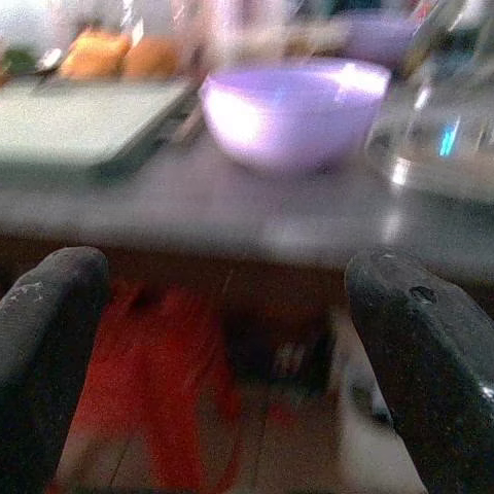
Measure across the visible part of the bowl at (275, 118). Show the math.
Real size ≈ 12.5 cm
Edges: (208, 128), (380, 105)
Size in the image = √((380 - 208)² + (128 - 105)²) = 174 px
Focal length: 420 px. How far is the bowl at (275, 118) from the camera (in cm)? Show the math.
Depth = focal length · real size / size in the image = 420 · 12.5 / 174 = 30.2 cm
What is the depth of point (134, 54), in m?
0.579
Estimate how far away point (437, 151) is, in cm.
32.8
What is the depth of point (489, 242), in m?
0.245
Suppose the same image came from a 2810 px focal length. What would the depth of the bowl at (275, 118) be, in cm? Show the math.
Depth = focal length · real size / size in the image = 2810 · 12.5 / 174 = 201.9 cm
